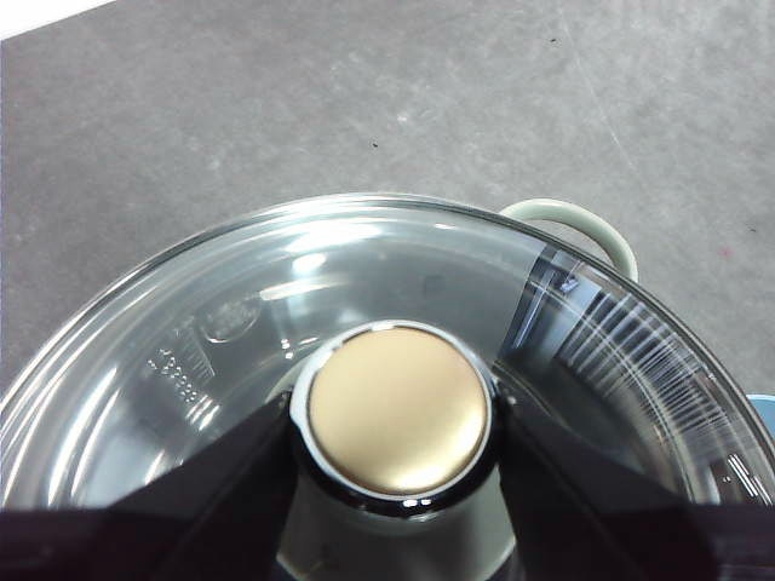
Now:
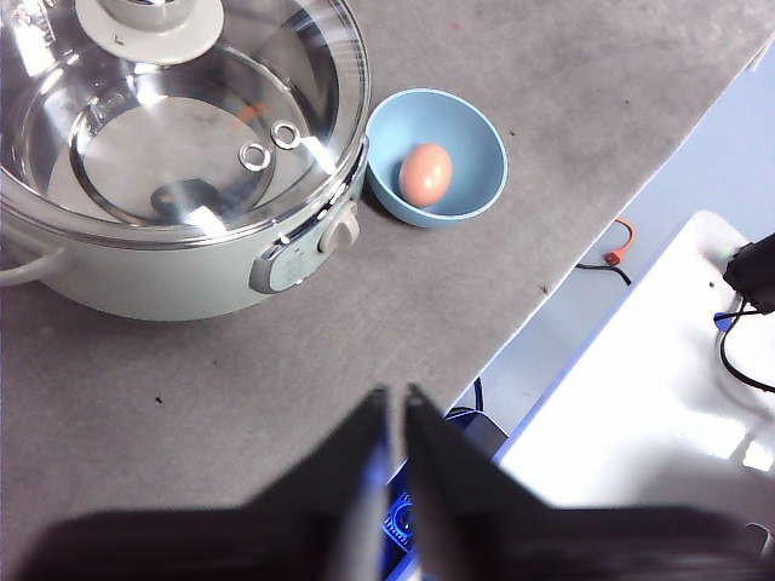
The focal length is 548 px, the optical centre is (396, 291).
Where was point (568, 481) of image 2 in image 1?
out of view
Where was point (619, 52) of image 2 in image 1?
out of view
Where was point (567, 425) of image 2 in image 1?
out of view
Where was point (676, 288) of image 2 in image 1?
out of view
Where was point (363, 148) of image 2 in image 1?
out of view
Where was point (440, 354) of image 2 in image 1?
out of view
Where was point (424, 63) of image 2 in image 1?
[694, 313]
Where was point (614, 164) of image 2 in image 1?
out of view
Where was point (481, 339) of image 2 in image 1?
out of view
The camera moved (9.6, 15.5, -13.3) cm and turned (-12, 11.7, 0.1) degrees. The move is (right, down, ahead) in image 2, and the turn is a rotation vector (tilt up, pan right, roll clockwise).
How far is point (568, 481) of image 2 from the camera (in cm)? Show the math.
In image 1: out of view, so can't triangulate
Depth ≈ 44.2 cm
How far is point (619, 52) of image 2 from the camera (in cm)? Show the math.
In image 1: out of view, so can't triangulate
Depth ≈ 60.9 cm
